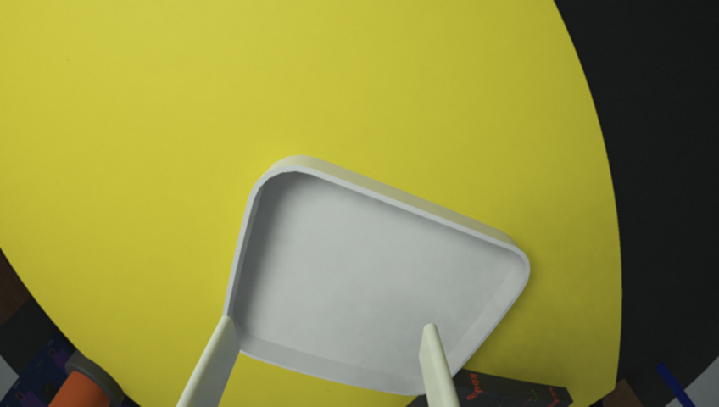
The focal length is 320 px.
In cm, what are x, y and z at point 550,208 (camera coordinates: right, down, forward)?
(12.7, 0.3, 18.3)

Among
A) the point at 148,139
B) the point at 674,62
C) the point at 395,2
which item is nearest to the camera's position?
the point at 395,2

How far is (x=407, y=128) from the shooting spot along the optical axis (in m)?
0.164

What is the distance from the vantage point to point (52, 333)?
1.208 metres

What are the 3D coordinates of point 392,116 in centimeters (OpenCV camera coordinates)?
(1.7, -4.6, 16.2)

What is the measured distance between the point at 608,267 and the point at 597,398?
274 mm

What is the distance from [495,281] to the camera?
0.200 m

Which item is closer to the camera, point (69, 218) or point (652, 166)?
point (69, 218)

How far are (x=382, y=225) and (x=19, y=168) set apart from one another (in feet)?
1.059

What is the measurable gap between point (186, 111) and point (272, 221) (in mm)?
83

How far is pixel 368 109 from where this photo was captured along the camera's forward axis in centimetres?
16.0

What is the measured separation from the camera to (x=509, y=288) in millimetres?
190

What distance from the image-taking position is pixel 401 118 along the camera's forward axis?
162mm

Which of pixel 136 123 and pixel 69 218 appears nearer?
pixel 136 123

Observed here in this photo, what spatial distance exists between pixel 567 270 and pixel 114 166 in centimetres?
33.7

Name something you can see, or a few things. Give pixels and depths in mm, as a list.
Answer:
- tray [363,277]: 195 mm

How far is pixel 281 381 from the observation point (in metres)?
0.242

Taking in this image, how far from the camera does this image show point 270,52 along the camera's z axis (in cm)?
14.7
